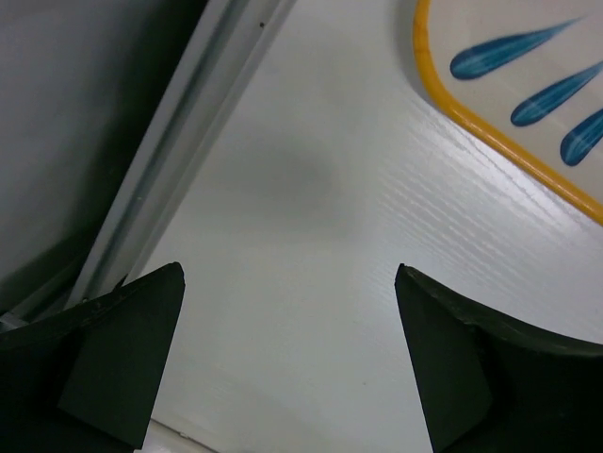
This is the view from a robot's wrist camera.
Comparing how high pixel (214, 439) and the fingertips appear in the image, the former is lower.
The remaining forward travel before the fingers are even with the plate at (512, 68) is 8 centimetres.
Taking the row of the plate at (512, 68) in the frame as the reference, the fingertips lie below it.
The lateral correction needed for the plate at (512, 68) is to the right.
